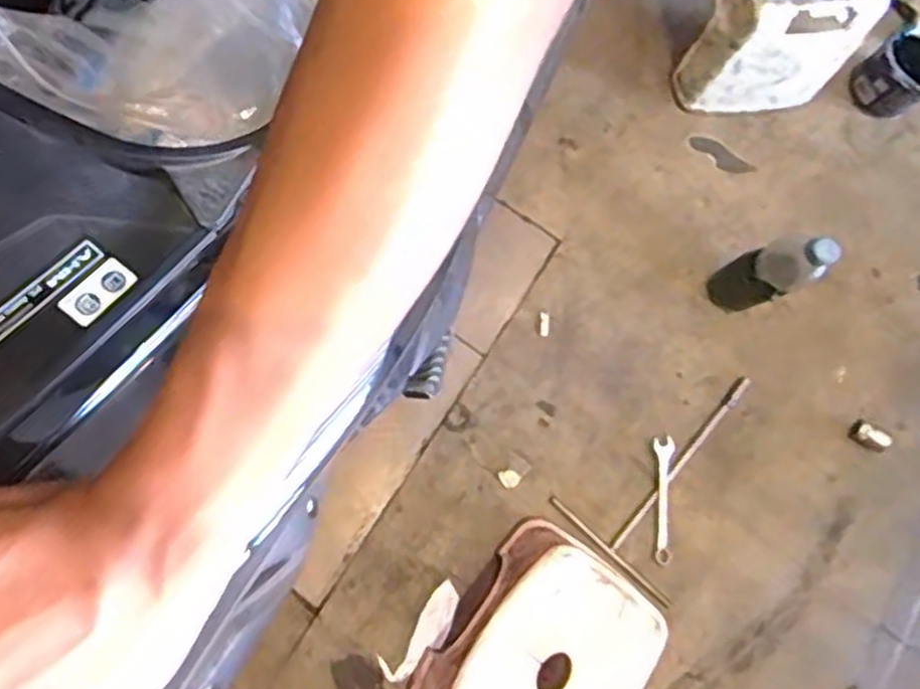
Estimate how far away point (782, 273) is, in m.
0.979
